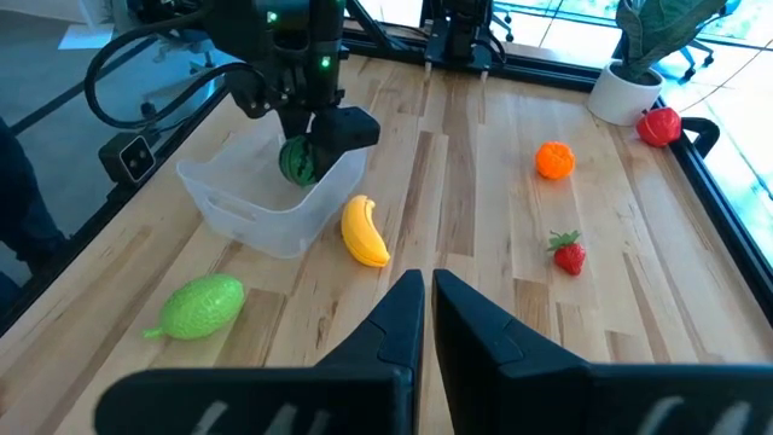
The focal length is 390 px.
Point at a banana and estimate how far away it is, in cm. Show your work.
Location: (364, 241)
Edge pixels: (343, 238), (374, 229)
Size in pixels = √((374 - 343)² + (238 - 229)²) = 32 px
True size ≈ 3.5 cm
Distance from the camera = focal length · true size / size in pixels = 390 · 3.5 / 32 = 42.7 cm
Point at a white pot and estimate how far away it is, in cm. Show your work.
Location: (619, 100)
Edge pixels: (598, 80), (650, 106)
Size in pixels = √((650 - 598)² + (106 - 80)²) = 58 px
True size ≈ 9.2 cm
Distance from the camera = focal length · true size / size in pixels = 390 · 9.2 / 58 = 61.9 cm
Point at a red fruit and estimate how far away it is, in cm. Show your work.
Location: (658, 126)
Edge pixels: (651, 111), (669, 141)
Size in pixels = √((669 - 651)² + (141 - 111)²) = 35 px
True size ≈ 5.6 cm
Distance from the camera = focal length · true size / size in pixels = 390 · 5.6 / 35 = 62.4 cm
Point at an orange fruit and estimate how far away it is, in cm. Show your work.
Location: (553, 157)
Edge pixels: (554, 141), (554, 179)
Size in pixels = 179 - 141 = 38 px
True size ≈ 5.1 cm
Distance from the camera = focal length · true size / size in pixels = 390 · 5.1 / 38 = 52.3 cm
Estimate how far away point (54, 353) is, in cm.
32.6
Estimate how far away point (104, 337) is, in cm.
33.9
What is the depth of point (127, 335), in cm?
34.2
